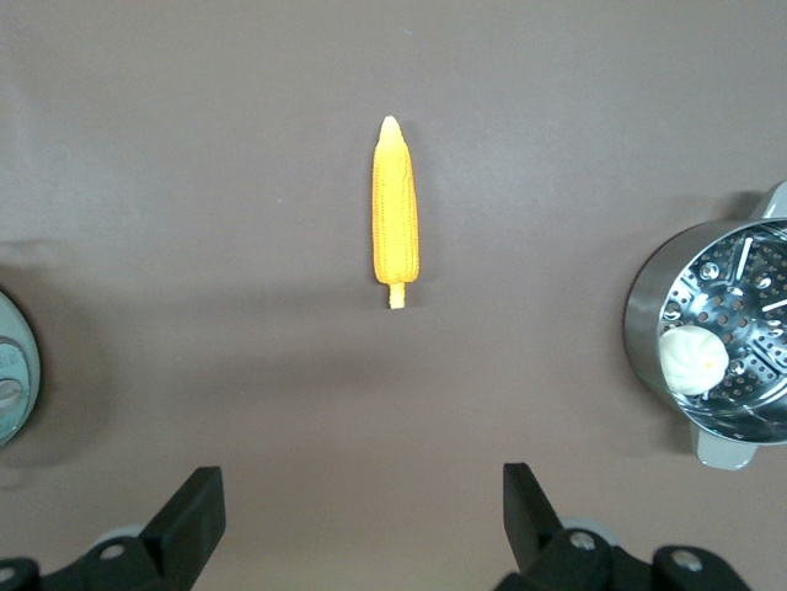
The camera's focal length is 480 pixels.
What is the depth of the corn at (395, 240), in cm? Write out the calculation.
Real size ≈ 20.4 cm
Opposite edges: (395, 121), (395, 308)
Size in the image = 308 - 121 = 187 px
Depth = focal length · real size / size in the image = 480 · 20.4 / 187 = 52.4 cm
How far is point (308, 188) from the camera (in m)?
0.551
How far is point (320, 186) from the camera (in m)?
0.550
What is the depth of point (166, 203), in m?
0.557
